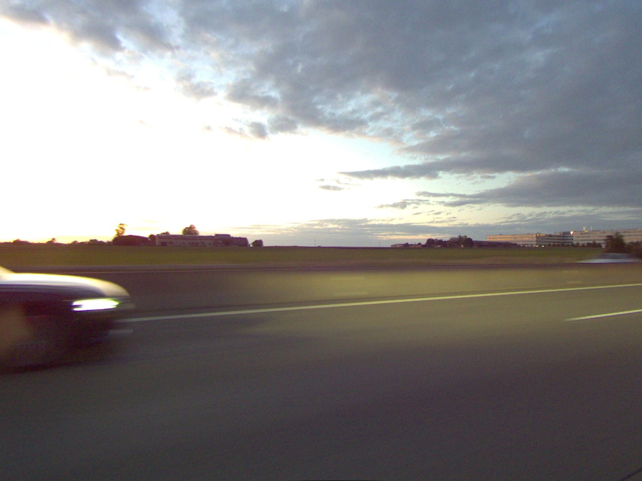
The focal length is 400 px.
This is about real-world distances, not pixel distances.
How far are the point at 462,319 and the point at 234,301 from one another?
5055 millimetres

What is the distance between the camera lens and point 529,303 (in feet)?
33.6

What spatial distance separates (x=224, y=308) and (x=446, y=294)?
671 centimetres

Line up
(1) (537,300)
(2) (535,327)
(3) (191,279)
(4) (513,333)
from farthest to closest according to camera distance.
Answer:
(1) (537,300), (3) (191,279), (2) (535,327), (4) (513,333)

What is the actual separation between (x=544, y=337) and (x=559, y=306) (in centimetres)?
409

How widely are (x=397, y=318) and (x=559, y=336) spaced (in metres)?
2.89

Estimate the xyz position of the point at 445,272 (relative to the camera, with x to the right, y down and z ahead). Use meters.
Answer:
(3.99, 0.98, 12.51)

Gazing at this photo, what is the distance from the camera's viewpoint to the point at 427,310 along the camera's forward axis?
9.04 m

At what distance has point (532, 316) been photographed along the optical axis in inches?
322

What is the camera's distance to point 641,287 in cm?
1511

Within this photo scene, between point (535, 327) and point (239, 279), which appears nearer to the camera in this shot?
point (535, 327)

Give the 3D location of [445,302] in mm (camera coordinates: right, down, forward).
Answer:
(3310, 1566, 10320)

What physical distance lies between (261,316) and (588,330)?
6212 mm

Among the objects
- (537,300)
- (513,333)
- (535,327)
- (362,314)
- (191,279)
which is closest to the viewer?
(513,333)

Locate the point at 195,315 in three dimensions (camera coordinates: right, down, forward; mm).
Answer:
(-2494, 1433, 7974)

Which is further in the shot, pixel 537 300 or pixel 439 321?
pixel 537 300

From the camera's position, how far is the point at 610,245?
61575mm

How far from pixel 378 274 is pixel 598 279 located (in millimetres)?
11492

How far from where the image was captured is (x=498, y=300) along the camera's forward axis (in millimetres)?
10683

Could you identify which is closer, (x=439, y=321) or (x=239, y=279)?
(x=439, y=321)

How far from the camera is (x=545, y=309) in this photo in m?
9.31

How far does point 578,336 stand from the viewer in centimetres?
645

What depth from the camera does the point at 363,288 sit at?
431 inches
